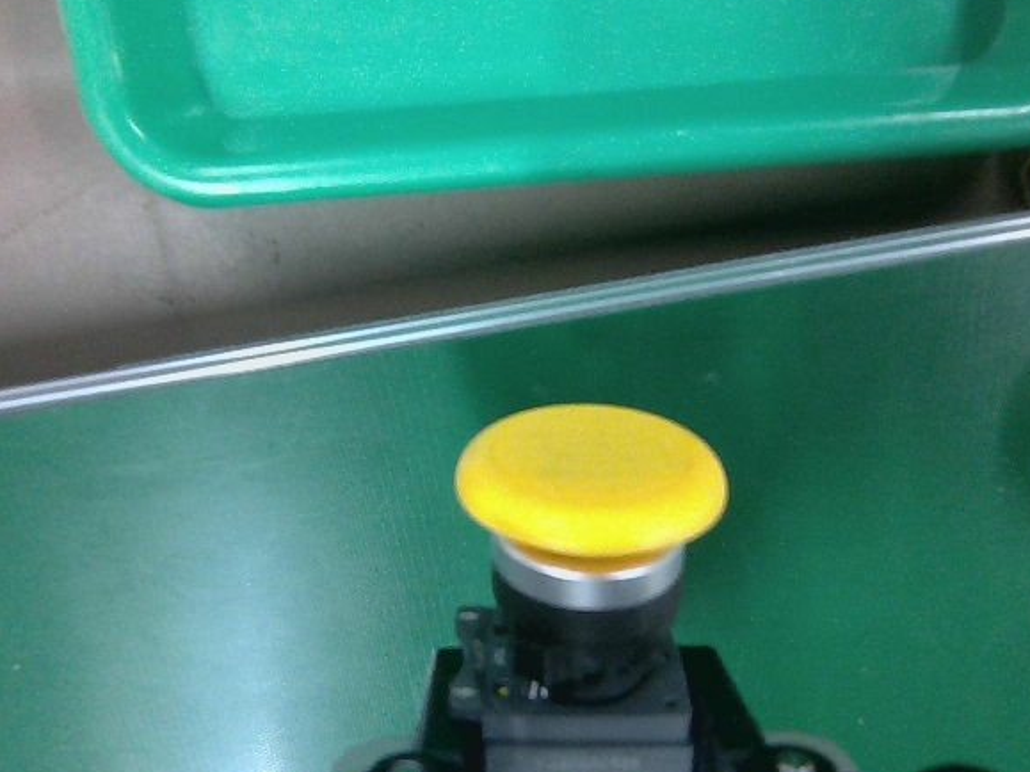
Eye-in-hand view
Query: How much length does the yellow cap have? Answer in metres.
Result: 0.045 m
